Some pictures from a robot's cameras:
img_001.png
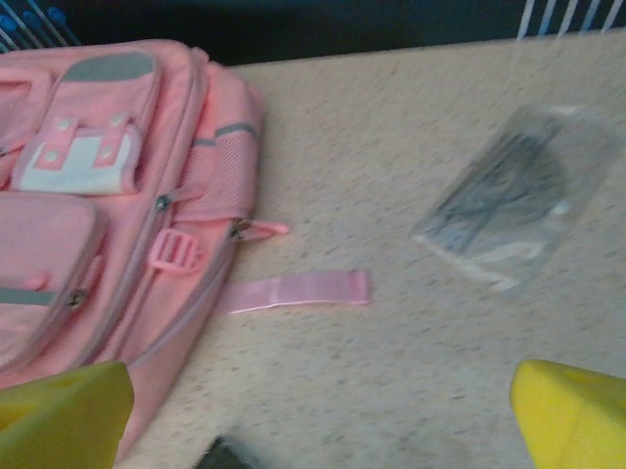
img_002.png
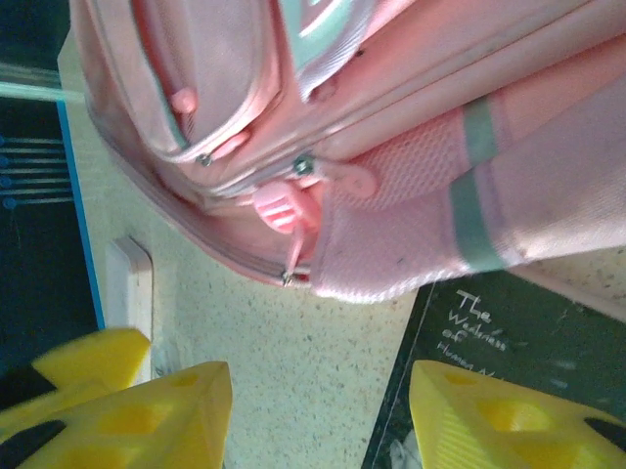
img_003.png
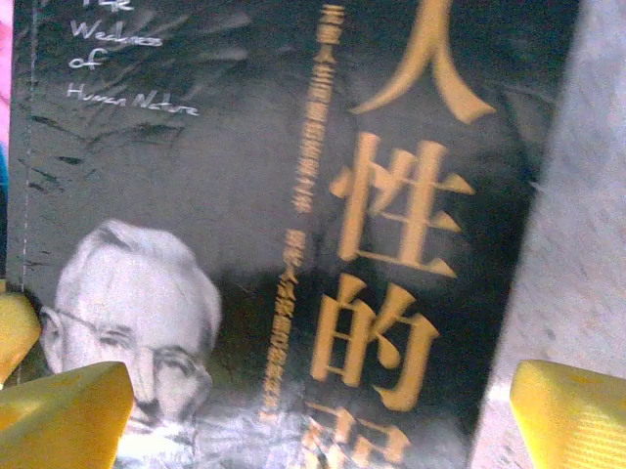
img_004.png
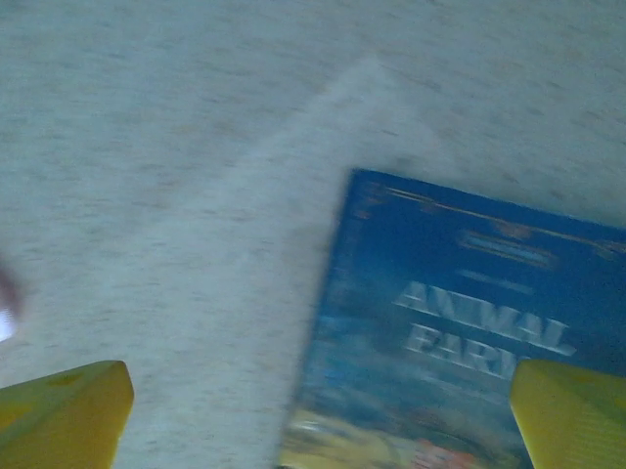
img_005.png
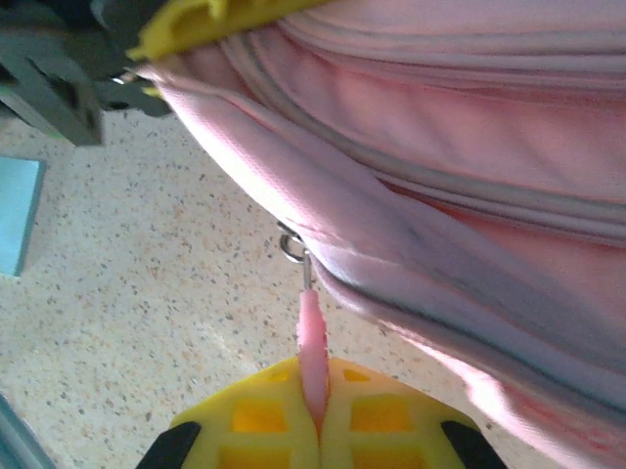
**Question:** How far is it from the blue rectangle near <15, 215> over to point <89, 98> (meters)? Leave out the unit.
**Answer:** 0.199

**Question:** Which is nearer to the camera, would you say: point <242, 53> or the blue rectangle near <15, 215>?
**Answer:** point <242, 53>

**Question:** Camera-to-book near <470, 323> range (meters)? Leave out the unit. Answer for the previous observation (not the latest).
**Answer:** 0.170

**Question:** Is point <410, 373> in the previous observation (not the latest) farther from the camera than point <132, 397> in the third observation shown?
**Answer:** Yes

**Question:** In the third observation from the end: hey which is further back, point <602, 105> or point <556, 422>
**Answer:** point <602, 105>

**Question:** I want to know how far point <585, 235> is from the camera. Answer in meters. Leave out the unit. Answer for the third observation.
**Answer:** 0.141

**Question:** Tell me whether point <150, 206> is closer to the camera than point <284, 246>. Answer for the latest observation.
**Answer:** No

